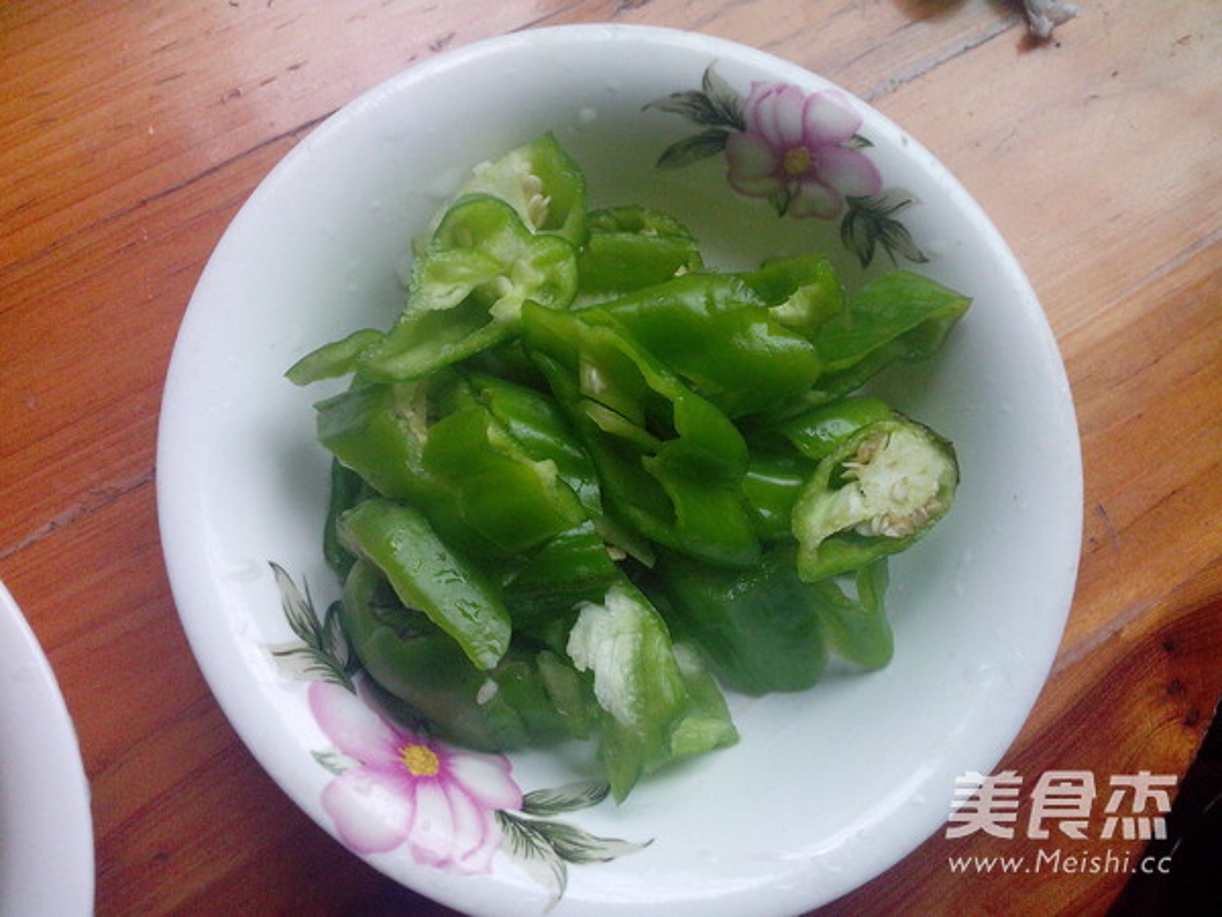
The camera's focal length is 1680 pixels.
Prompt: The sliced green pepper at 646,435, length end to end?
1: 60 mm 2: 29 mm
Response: 1: 60 mm

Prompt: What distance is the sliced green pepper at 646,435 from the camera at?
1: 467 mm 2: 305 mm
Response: 2: 305 mm

